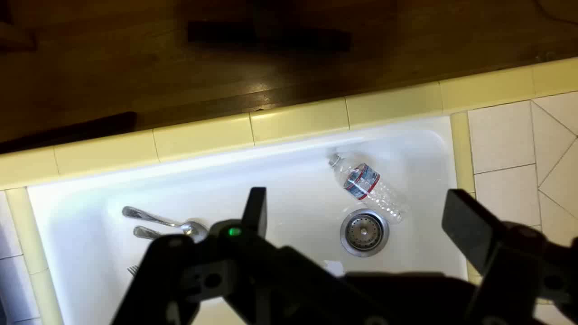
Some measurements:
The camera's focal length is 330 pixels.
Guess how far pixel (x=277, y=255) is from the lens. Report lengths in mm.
95mm.

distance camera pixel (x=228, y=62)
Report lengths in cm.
135.8cm.

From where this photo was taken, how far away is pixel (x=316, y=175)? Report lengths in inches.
27.2in.

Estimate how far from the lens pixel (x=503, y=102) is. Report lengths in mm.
558mm.

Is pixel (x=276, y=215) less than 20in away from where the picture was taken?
No.

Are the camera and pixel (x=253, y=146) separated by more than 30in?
No.

